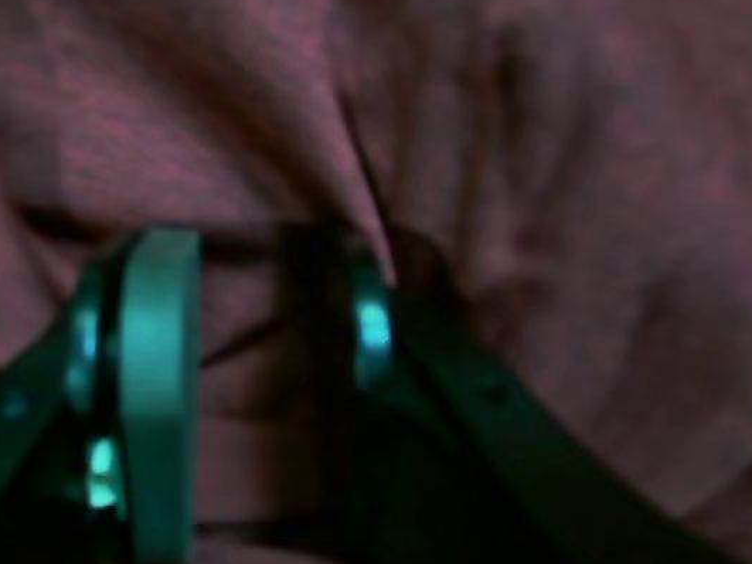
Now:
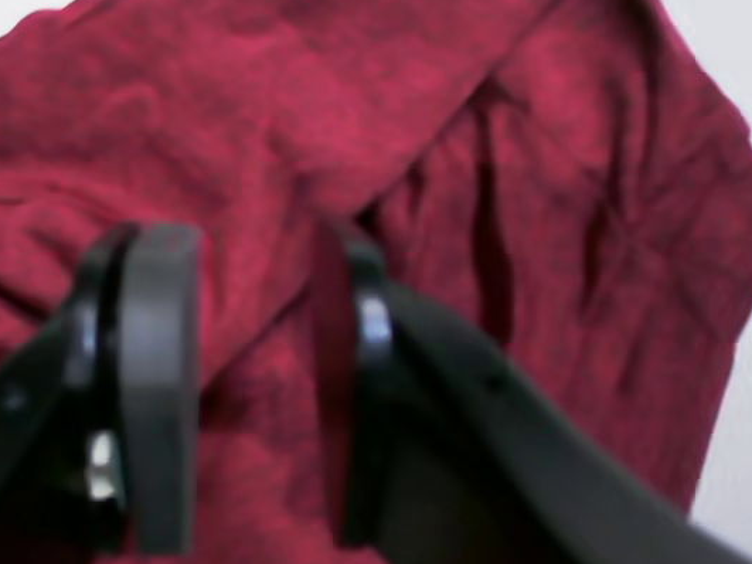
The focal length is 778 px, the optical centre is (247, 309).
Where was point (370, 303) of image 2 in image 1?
on the gripper
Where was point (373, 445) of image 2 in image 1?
on the gripper
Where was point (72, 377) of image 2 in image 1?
on the gripper
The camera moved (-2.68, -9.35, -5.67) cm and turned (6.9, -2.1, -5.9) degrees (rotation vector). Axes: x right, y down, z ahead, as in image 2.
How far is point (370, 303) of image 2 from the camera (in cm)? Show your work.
Same point in image 1: it moves with the camera, so can't triangulate
Depth by eye ≈ 9.1 cm
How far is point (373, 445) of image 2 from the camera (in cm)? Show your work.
Same point in image 1: it moves with the camera, so can't triangulate
Depth by eye ≈ 9.1 cm
